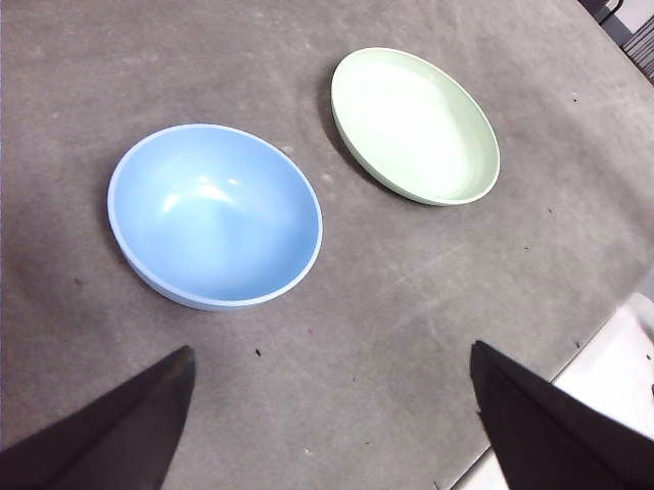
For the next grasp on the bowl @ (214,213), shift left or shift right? left
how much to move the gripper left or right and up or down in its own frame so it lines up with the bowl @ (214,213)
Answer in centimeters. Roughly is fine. 9 centimeters left, 3 centimeters down
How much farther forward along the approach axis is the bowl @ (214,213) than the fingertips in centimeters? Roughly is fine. 23 centimeters
